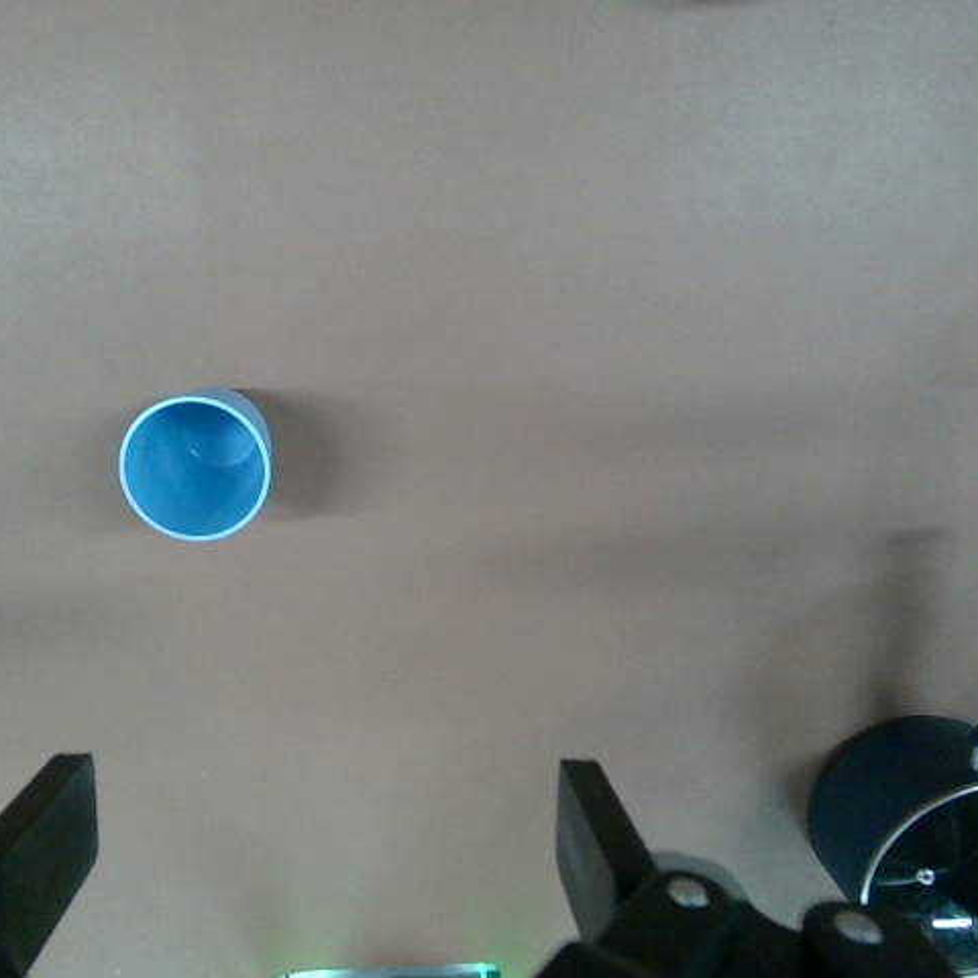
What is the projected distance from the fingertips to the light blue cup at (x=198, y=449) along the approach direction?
0.35 m.
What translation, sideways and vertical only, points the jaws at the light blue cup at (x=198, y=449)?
0.10 m to the left; 0.05 m up.
